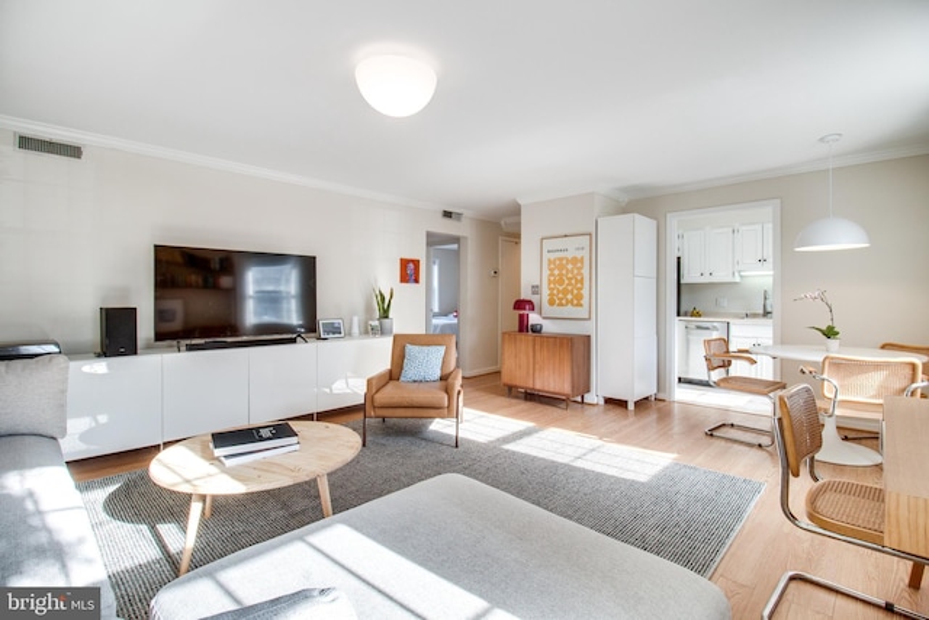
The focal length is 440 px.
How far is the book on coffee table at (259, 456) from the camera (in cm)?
211.3
